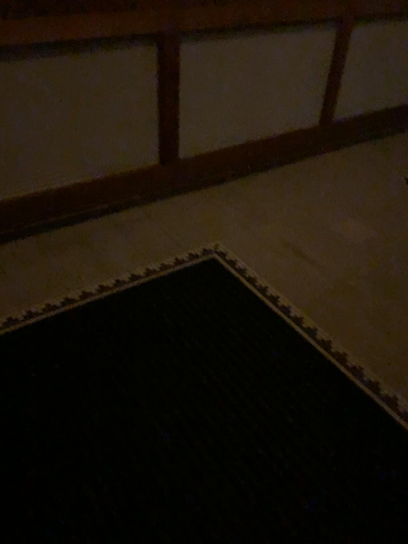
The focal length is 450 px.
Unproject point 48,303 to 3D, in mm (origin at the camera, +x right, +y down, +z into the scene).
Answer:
(-648, 159, 1901)

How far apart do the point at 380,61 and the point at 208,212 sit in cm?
187

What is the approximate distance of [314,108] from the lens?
309 centimetres

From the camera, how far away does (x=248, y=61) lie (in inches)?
102

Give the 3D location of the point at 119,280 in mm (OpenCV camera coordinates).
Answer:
(-380, 65, 2043)

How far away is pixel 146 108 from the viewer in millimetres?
2365

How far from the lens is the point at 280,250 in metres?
2.28

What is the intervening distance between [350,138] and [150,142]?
169cm

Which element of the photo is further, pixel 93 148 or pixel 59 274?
pixel 93 148

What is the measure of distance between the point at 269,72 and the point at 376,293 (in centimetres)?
150

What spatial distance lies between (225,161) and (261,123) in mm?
348

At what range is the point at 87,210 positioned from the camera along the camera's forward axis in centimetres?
245

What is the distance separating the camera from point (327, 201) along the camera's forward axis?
2719mm

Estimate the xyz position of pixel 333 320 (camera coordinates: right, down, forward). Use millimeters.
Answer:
(551, 231, 1909)

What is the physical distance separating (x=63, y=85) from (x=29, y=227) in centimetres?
72

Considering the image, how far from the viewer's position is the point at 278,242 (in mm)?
2344

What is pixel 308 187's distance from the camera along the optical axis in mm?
2859

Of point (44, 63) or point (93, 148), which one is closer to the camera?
point (44, 63)

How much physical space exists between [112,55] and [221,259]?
1085 mm

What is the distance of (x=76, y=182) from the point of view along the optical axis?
7.75 feet
